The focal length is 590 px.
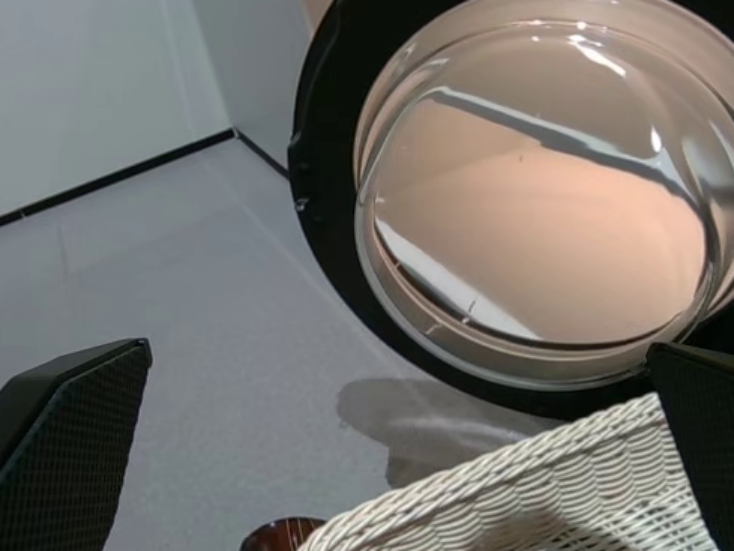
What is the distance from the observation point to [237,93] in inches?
62.25

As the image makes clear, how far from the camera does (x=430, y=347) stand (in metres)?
0.464

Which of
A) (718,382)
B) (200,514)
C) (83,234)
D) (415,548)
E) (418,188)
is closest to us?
(718,382)

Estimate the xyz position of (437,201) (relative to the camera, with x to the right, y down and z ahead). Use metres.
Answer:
(0.049, -0.052, 0.427)

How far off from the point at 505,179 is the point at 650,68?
0.103 meters

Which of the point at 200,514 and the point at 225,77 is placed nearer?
the point at 200,514

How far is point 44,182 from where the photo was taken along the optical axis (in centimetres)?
158.8

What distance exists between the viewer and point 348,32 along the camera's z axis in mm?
425

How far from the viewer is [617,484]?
0.337m

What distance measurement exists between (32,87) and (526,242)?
58.84 inches

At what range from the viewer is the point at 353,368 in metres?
0.937

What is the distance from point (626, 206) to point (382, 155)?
16.0cm

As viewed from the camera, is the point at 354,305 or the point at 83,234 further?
the point at 83,234

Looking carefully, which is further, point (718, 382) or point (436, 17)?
point (436, 17)

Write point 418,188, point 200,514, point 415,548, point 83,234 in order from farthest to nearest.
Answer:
point 83,234
point 200,514
point 418,188
point 415,548

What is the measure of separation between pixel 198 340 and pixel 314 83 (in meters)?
0.698

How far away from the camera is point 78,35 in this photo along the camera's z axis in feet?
4.844

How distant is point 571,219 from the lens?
1.299ft

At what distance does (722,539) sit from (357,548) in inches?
8.37

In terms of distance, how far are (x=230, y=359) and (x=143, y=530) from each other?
319mm

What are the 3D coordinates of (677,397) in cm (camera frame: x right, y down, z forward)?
(5.3, 2.1, 10.3)

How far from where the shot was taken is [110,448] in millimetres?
87

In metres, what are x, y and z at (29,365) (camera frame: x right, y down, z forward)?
(-0.628, 0.167, 1.055)
